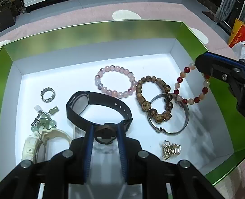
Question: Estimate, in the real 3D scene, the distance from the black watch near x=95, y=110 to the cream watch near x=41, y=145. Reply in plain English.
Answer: That's roughly 81mm.

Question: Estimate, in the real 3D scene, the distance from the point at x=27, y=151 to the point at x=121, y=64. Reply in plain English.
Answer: That's roughly 178mm.

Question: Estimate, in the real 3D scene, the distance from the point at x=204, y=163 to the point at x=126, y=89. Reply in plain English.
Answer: That's roughly 155mm.

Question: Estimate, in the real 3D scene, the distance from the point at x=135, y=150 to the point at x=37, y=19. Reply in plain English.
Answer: That's roughly 1486mm.

